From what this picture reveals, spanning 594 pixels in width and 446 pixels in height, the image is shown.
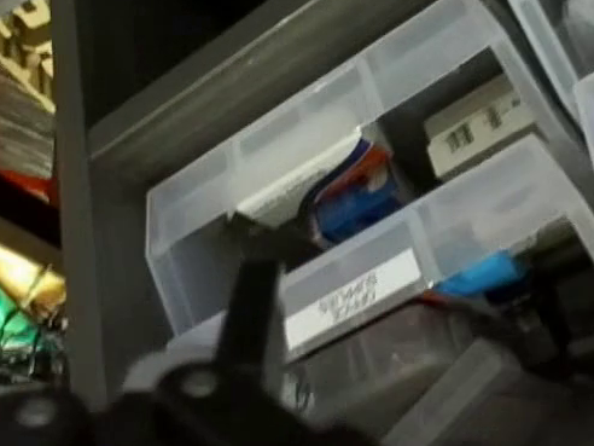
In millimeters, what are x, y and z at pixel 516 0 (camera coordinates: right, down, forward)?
(118, -119, 464)

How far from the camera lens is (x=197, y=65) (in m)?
0.580

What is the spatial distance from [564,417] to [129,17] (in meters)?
0.469

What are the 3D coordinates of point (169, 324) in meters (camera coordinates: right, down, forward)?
(-0.080, 0.064, 0.571)

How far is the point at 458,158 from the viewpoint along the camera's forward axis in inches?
23.40

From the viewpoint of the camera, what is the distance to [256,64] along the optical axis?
563mm

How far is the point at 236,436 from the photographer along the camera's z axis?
0.342 ft

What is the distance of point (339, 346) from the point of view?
542mm

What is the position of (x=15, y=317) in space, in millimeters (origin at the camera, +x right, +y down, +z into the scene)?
(-290, 97, 946)

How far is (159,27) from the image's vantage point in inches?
30.52

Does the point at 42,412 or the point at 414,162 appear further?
the point at 414,162

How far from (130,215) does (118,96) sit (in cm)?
11.4

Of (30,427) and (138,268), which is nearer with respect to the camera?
(30,427)

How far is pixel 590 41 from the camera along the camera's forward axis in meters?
0.454

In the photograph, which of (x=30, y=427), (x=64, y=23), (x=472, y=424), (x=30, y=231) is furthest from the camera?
(x=30, y=231)

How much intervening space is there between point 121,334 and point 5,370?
526mm

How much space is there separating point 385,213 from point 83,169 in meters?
0.208

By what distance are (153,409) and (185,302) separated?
1.536 ft

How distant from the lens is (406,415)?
0.525 m

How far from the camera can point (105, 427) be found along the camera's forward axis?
0.116 meters

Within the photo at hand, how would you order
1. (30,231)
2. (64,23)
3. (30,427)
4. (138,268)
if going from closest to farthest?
(30,427)
(138,268)
(64,23)
(30,231)

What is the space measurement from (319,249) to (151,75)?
20.3 centimetres

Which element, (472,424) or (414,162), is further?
(414,162)
